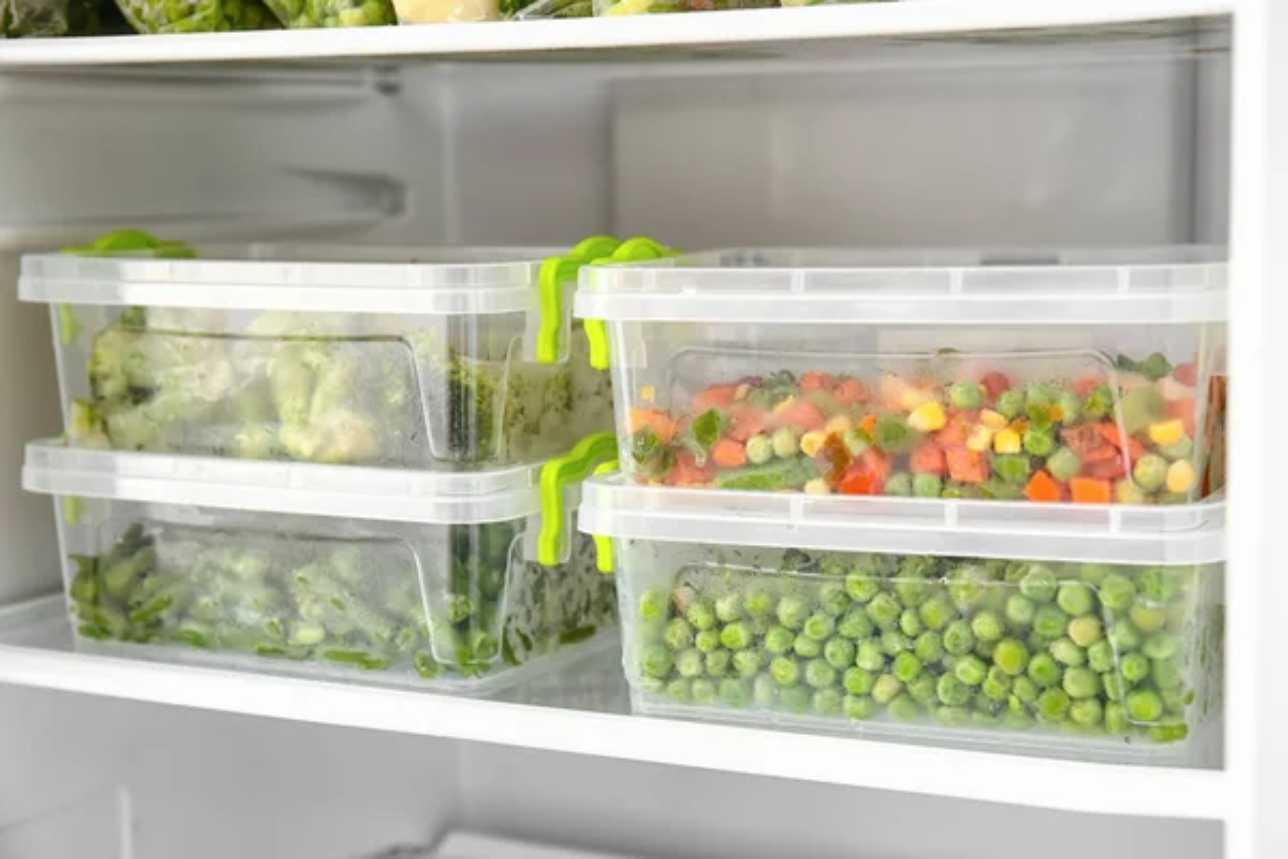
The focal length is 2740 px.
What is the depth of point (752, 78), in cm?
99.2
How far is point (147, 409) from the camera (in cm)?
88.5
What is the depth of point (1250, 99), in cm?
70.5
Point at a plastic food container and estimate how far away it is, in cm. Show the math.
Pixel: (917, 372)
Edge pixels: (595, 353), (1220, 385)
Size in the image = √((1220 − 595)² + (385 − 353)²) = 626 px
Physical size ≈ 17.7 cm
Depth = focal length × physical size / size in the image = 2740 × 17.7 / 626 = 77.5 cm
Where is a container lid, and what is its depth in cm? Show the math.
Pixel: (909, 286)
Edge pixels: (580, 286), (1224, 286)
Size in the image = 1224 − 580 = 644 px
Physical size ≈ 18.3 cm
Depth = focal length × physical size / size in the image = 2740 × 18.3 / 644 = 77.9 cm
